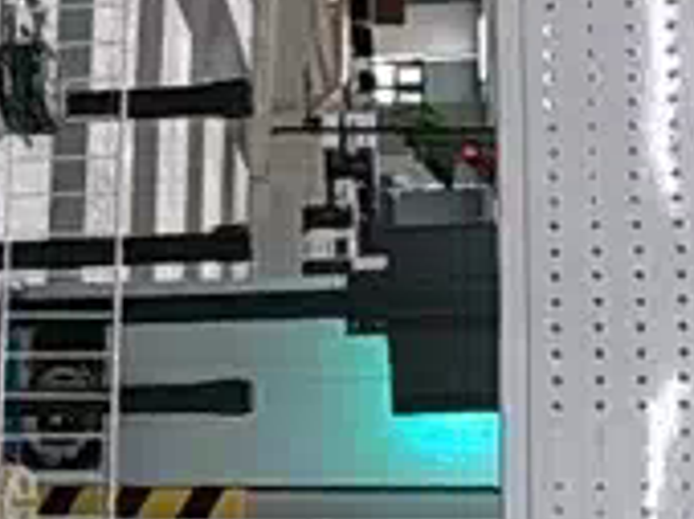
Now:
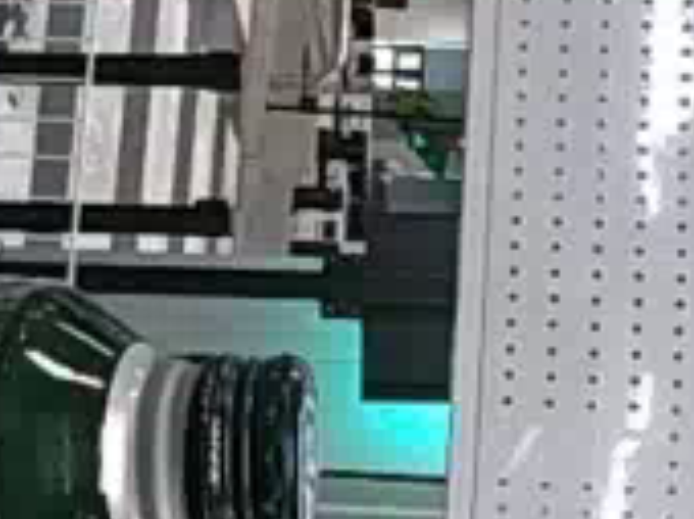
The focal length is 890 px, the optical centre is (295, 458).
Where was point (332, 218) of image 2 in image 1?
[344, 235]
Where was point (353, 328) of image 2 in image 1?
[379, 344]
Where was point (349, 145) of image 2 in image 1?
[355, 162]
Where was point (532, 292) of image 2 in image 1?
[575, 296]
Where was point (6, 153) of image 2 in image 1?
[23, 193]
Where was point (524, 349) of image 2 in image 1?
[571, 353]
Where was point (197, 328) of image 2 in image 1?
[222, 354]
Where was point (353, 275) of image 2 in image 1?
[373, 291]
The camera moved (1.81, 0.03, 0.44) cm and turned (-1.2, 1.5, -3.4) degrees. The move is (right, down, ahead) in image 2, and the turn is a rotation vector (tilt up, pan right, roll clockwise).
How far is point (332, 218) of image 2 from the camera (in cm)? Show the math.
In image 1: (344, 235)
Lens distortion: small
Corrected for the turn = (344, 235) rotated by (1.2, -1.5, 3.4) degrees = (335, 218)
Shift in x = 335 - 332 = 3 px, too small to triangulate
Depth by eye ≈ 864.6 cm
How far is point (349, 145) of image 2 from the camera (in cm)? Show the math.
In image 1: (355, 162)
Lens distortion: small
Corrected for the turn = (355, 162) rotated by (1.2, -1.5, 3.4) degrees = (350, 145)
Shift in x = 350 - 349 = 1 px, too small to triangulate
Depth by eye ≈ 866.5 cm
